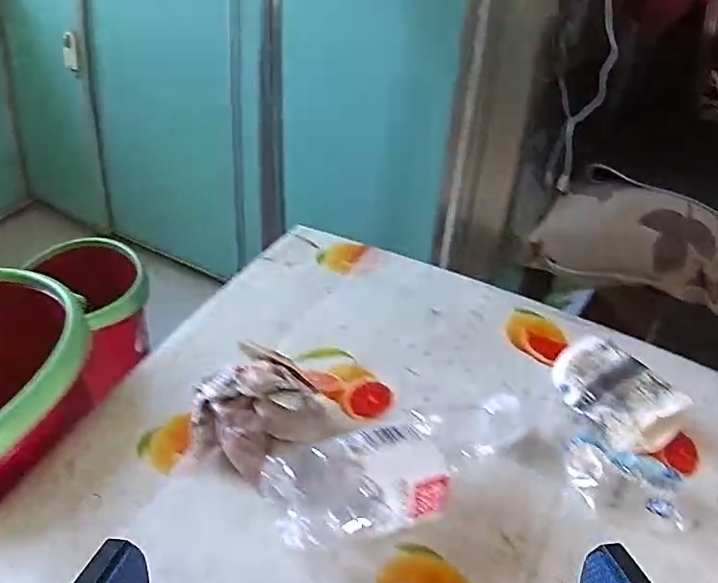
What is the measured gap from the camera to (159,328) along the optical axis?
1116 mm

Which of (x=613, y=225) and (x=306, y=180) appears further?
(x=306, y=180)

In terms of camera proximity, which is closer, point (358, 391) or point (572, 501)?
point (572, 501)

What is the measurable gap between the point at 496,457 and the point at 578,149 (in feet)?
1.78

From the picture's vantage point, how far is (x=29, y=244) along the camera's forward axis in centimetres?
136.2

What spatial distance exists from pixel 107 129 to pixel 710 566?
4.175ft

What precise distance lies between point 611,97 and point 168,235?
91.5 centimetres

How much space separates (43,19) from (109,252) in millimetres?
669

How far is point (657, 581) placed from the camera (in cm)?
29.2

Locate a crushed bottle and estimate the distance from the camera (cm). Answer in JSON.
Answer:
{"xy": [382, 480], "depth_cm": 28.4}

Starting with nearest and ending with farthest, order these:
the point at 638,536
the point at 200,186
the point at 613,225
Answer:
the point at 638,536 → the point at 613,225 → the point at 200,186

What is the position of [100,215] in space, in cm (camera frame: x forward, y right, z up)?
(133.3, -62.2, 20.0)

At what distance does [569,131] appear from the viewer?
0.72 meters

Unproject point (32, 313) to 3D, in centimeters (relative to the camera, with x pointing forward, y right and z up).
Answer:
(46.5, -28.7, -1.0)

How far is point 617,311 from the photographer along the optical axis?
767 millimetres

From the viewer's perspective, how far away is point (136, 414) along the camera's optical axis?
0.38 m

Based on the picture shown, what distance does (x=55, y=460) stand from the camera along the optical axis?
1.104 feet

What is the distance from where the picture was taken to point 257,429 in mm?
324
